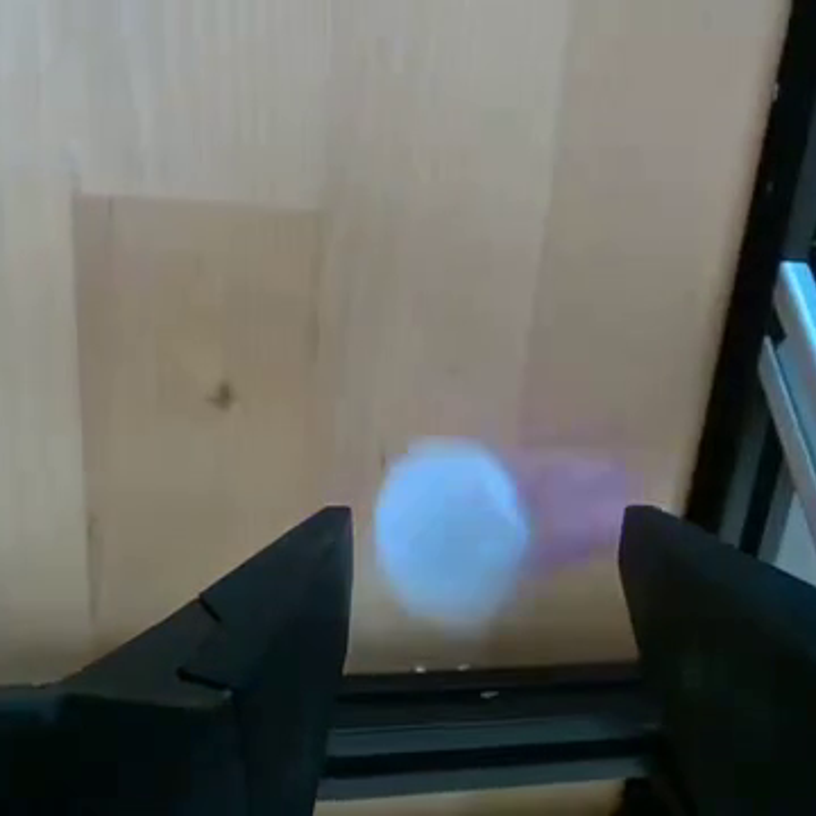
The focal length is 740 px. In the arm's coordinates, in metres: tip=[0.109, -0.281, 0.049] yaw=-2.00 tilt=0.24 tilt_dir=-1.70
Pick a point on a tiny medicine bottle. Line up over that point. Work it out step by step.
Tiny medicine bottle: pixel (454, 527)
Going straight down, the gripper lands at: (400, 429)
Gap right in the picture ≈ 0.013 m
Gap up in the picture ≈ -0.026 m
Picture right, in the arm's axes = (cos(yaw), sin(yaw)) = (cos(-2.00), sin(-2.00)) = (-0.416, -0.909)
Picture up, in the arm's axes = (-sin(yaw), cos(yaw)) = (0.909, -0.416)
Move = gap right × picture right + gap up × picture up = 0.013 × (-0.416, -0.909) + (-0.026) × (0.909, -0.416) = (-0.029, -0.001) m
New position = tip + move = (0.109, -0.281) + (-0.029, -0.001) = (0.080, -0.282) m
Distance to move = √((-0.029)² + (-0.001)²) = 0.029 m
Lined up already (within 0.02 m)? 0.029 ≥ 0.02, so no
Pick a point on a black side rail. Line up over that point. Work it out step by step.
Black side rail: pixel (749, 409)
Going straight down, the gripper lands at: (400, 429)
Gap right in the picture ≈ 0.085 m
Gap up in the picture ≈ 0.001 m
Picture right, in the arm's axes = (cos(yaw), sin(yaw)) = (cos(-2.00), sin(-2.00)) = (-0.416, -0.909)
Picture up, in the arm's axes = (-sin(yaw), cos(yaw)) = (0.909, -0.416)
Move = gap right × picture right + gap up × picture up = 0.085 × (-0.416, -0.909) + 0.001 × (0.909, -0.416) = (-0.034, -0.078) m
New position = tip + move = (0.109, -0.281) + (-0.034, -0.078) = (0.075, -0.359) m
Distance to move = √((-0.034)² + (-0.078)²) = 0.085 m
Lined up already (within 0.02 m)? 0.085 ≥ 0.02, so no
